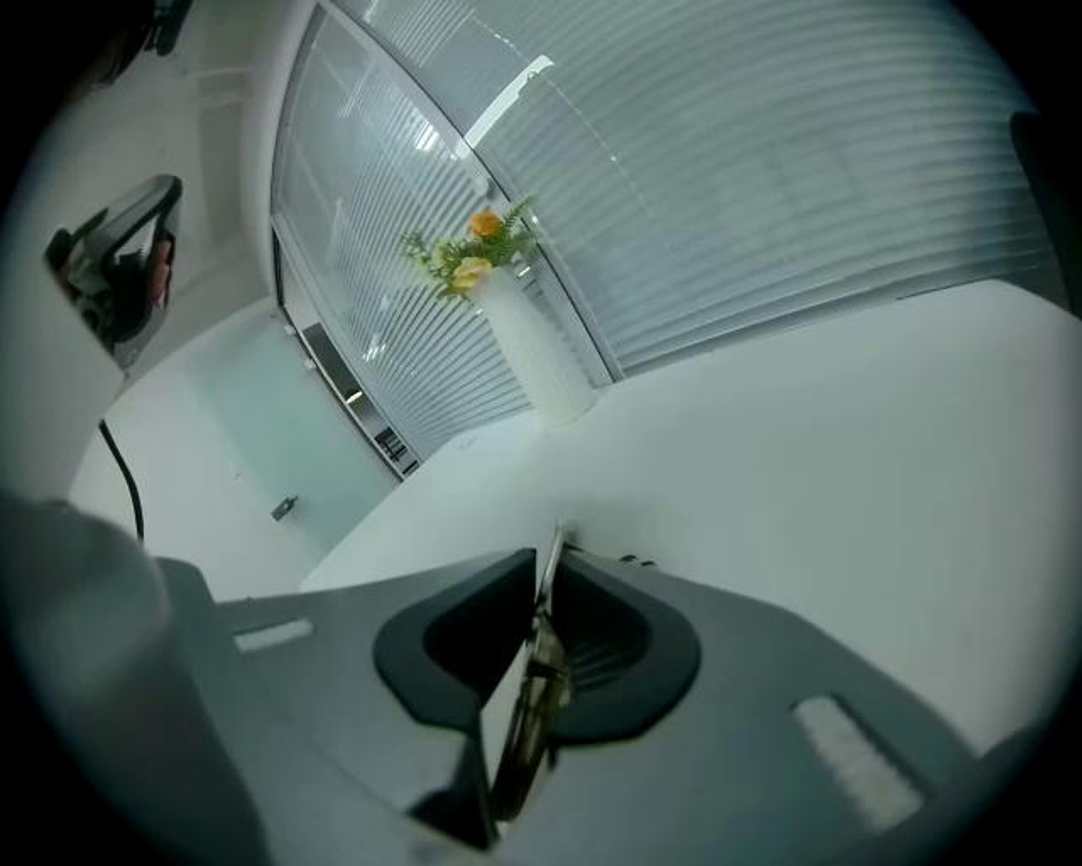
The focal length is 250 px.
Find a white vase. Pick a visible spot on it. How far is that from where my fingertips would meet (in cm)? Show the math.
Where the fingertips would meet: at (527, 546), depth ≈ 10.7 cm
White vase: at (543, 362), depth ≈ 35.8 cm
Ahead = object depth − fingertip depth = 35.8 − 10.7 = 25.1 cm
Right of the fingertips ≈ 0.8 cm
Down from the fingertips ≈ -14.4 cm
Total distance = √(ahead² + right² + down²) = √(25.1² + 0.8² + (-14.4)²) = 28.9 cm
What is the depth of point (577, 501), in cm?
22.7
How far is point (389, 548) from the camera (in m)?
0.358
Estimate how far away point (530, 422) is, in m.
0.489
